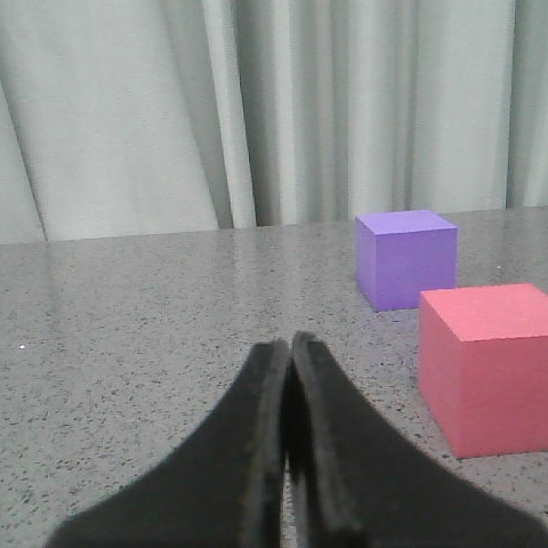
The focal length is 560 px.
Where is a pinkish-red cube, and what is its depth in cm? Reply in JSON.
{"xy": [506, 356], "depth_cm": 24.0}
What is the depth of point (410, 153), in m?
0.691
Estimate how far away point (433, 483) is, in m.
0.064
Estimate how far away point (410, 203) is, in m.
0.713
